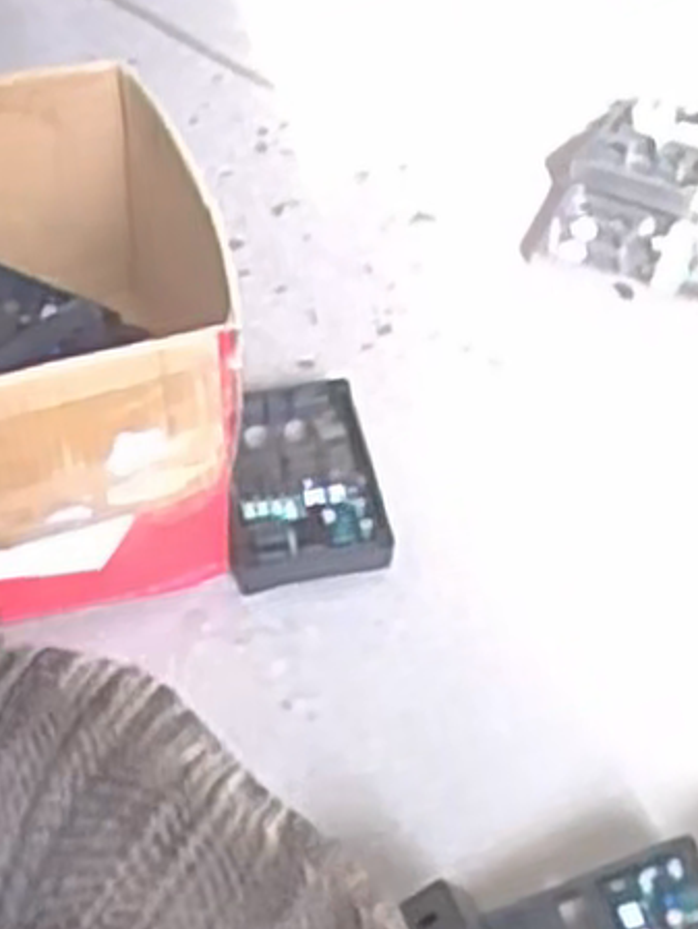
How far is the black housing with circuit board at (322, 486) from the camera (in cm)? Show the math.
Edges: (310, 380), (310, 583)
True size ≈ 11.8 cm
Apparent size = 583 − 380 = 203 px
Focal length ≈ 1530 px
Depth = focal length × true size / apparent size = 1530 × 11.8 / 203 = 88.9 cm
